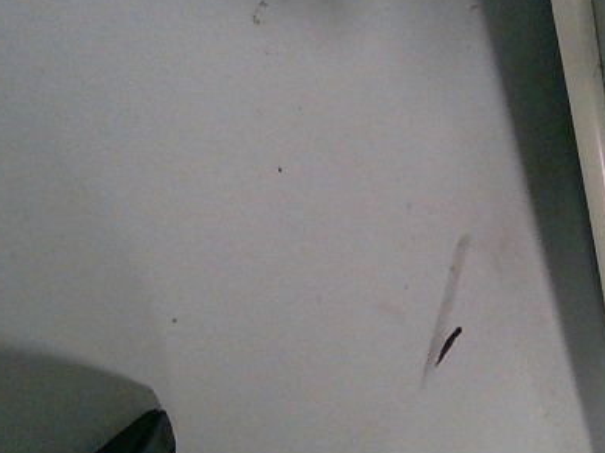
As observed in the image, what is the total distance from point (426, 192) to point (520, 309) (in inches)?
2.66

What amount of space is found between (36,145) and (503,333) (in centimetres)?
14.2

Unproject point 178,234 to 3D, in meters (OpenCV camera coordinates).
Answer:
(-0.019, 0.001, 0.097)

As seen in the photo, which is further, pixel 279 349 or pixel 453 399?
pixel 453 399

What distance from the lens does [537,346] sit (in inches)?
7.93

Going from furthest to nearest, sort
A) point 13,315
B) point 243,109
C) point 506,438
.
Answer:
point 506,438 > point 243,109 > point 13,315

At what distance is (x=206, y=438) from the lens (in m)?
0.104

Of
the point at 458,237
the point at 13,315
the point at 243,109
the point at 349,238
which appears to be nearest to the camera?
the point at 13,315

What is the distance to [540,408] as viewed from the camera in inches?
8.26

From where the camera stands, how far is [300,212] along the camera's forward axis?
11.4 centimetres

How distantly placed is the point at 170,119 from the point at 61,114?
0.62 inches

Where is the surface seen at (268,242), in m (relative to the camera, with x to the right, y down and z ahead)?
(-0.006, 0.003, 0.110)

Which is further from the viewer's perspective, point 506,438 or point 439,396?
point 506,438

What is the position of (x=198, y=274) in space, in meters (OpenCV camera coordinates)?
(-0.016, 0.008, 0.100)

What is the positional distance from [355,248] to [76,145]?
0.059 metres

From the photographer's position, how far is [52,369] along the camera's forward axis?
0.086m

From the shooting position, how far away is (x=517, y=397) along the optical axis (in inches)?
7.63

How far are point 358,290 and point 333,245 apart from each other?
13 millimetres

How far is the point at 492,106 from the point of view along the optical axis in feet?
0.528

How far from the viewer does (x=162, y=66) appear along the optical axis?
93mm

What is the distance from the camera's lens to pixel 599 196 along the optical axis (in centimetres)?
14.8

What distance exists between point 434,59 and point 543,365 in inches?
4.76

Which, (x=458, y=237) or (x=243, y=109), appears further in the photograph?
(x=458, y=237)
